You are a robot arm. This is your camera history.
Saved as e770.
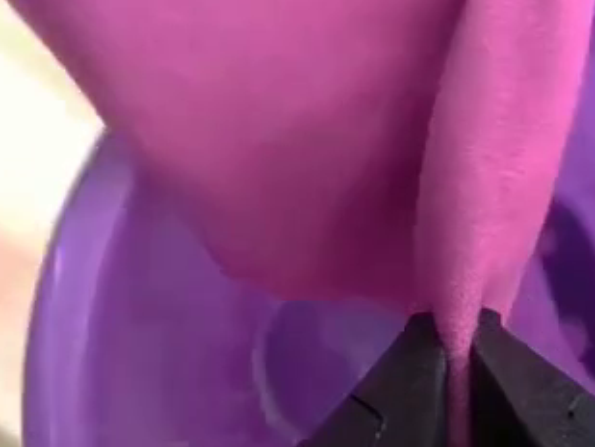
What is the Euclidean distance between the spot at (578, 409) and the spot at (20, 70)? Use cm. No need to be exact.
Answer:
Roughly 24 cm
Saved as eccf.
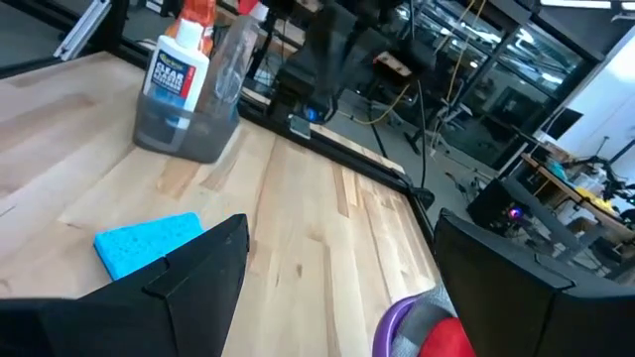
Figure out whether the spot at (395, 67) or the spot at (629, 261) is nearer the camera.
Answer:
The spot at (395, 67)
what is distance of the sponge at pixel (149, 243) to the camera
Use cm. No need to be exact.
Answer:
Roughly 32 cm
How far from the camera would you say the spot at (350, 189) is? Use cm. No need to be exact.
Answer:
Roughly 68 cm
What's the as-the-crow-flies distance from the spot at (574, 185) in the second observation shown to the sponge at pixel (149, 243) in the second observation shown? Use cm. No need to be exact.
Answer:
Roughly 376 cm
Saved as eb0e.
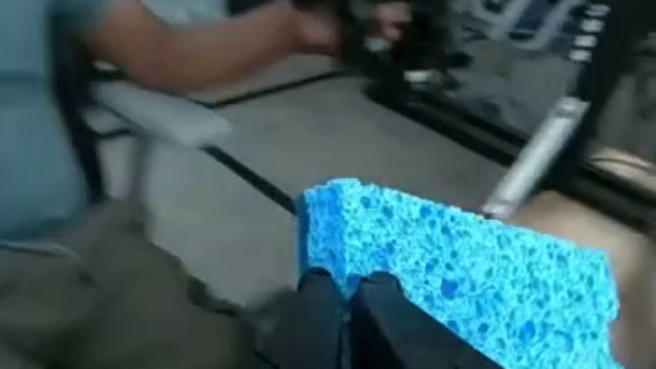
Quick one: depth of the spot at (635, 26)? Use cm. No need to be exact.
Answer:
Roughly 58 cm
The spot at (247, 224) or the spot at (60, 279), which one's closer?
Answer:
The spot at (60, 279)
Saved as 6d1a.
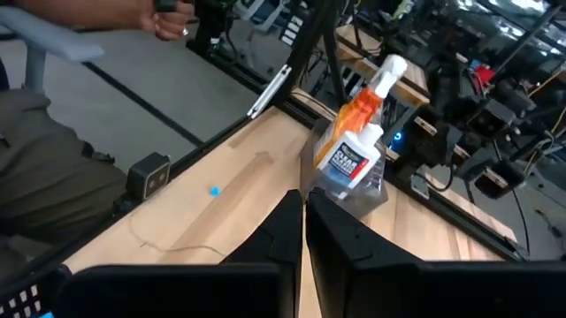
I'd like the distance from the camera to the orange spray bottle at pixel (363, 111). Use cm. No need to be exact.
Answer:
Roughly 49 cm
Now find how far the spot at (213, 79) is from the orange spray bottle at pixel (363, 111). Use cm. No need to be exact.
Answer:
Roughly 217 cm
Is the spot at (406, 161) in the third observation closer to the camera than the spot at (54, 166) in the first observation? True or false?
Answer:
False
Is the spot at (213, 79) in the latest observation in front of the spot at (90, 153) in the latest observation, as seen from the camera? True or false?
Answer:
False
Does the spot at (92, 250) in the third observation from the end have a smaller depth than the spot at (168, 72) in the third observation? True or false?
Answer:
True
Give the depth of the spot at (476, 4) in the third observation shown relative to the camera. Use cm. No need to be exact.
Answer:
Roughly 276 cm
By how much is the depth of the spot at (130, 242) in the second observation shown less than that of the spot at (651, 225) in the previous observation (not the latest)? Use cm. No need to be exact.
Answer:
27 cm
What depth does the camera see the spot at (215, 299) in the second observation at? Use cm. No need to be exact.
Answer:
Roughly 8 cm
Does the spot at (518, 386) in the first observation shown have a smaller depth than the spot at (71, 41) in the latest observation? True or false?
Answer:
True
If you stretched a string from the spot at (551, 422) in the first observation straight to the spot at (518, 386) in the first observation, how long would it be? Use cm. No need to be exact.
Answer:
Roughly 1 cm
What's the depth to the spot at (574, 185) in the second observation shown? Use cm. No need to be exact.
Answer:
Roughly 301 cm
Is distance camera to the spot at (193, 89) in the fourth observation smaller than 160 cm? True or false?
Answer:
False
